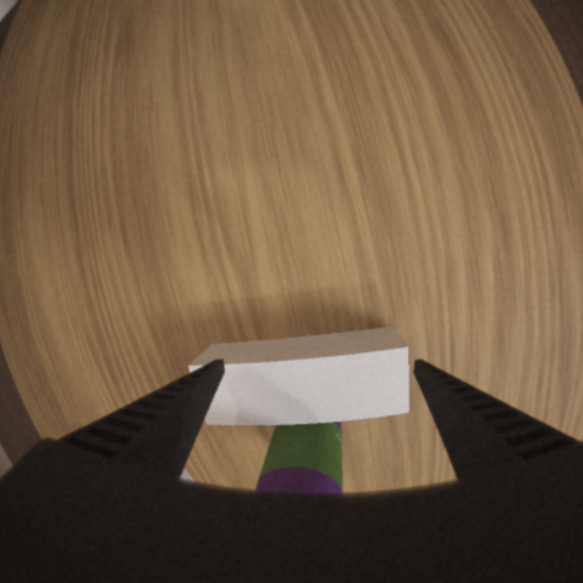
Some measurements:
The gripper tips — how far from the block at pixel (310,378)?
roughly 5.5 cm
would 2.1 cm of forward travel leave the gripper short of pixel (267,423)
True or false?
true
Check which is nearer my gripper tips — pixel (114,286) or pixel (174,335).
pixel (174,335)
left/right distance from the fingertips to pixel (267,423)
left by 3.4 cm
